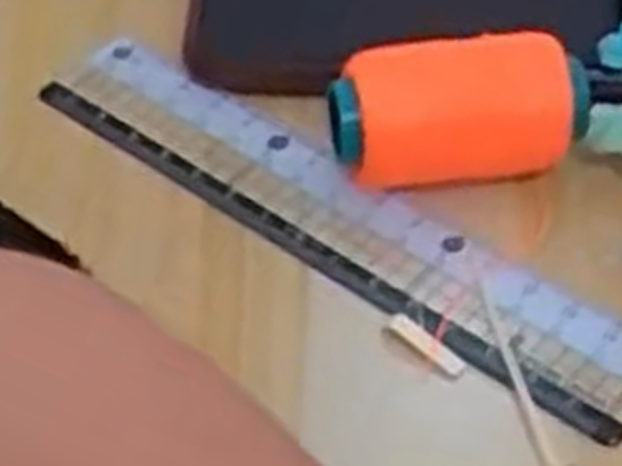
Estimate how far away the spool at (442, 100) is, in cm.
32.2
